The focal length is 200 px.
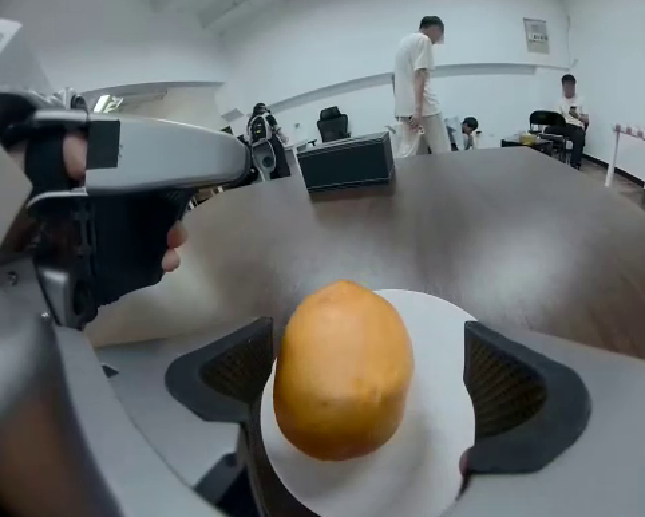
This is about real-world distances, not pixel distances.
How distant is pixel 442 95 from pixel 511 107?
126.1cm

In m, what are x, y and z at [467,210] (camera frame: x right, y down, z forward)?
(0.213, -0.065, 0.246)

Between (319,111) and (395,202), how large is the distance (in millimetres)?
3671

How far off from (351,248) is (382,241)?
0.138 feet

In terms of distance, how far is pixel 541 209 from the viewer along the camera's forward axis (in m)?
0.18

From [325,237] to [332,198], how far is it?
0.16m

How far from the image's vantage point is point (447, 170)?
1.261 feet

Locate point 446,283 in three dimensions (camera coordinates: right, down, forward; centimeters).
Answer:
(11.7, 2.7, 17.4)

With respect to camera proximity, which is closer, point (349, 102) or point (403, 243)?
point (403, 243)

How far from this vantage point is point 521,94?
1.61m

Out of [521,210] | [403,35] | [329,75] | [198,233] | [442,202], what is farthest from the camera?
[329,75]

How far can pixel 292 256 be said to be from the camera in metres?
0.30

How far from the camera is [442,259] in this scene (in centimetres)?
19.9

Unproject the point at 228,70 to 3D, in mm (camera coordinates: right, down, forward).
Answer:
(-2037, -3498, 2856)

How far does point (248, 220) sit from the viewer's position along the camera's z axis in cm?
48.6

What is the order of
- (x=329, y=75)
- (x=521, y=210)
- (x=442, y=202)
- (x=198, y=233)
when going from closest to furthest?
(x=521, y=210) → (x=442, y=202) → (x=198, y=233) → (x=329, y=75)

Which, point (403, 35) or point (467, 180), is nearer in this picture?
point (467, 180)

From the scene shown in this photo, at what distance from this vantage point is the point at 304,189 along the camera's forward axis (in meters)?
0.57

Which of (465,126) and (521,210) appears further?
(465,126)

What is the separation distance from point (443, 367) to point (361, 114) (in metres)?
3.73

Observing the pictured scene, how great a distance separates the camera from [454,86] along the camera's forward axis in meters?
2.02

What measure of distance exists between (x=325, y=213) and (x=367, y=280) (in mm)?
205

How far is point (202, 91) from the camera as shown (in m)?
3.26
